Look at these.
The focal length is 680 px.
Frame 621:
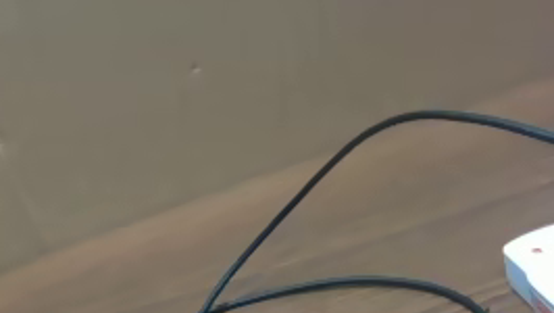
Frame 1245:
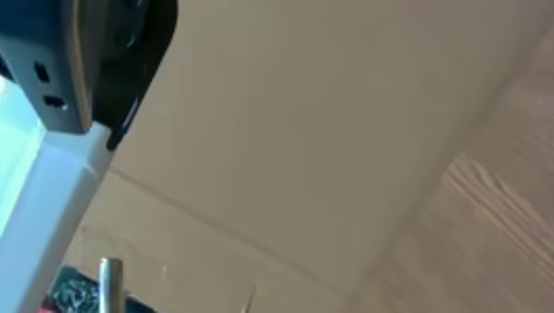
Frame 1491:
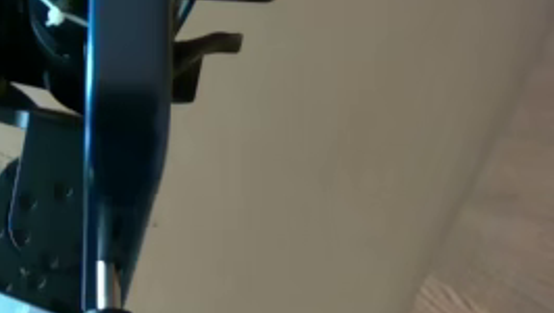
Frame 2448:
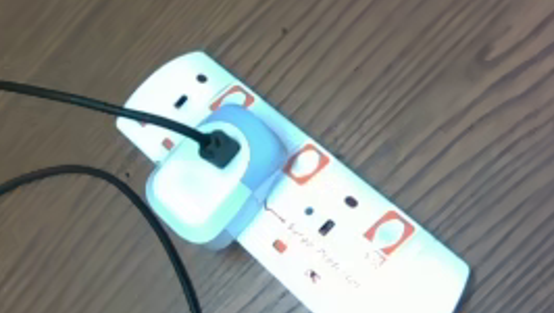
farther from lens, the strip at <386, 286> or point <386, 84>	point <386, 84>
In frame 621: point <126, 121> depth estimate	60.2 centimetres
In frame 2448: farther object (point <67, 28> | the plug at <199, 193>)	point <67, 28>
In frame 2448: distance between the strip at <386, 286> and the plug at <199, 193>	9.9 centimetres
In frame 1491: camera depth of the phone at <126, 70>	6.5 centimetres
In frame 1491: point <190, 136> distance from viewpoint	85.5 centimetres
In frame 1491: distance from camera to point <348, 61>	88.0 centimetres
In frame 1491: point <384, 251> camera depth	90.2 centimetres
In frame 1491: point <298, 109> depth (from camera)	87.4 centimetres
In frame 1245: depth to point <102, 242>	86.8 centimetres
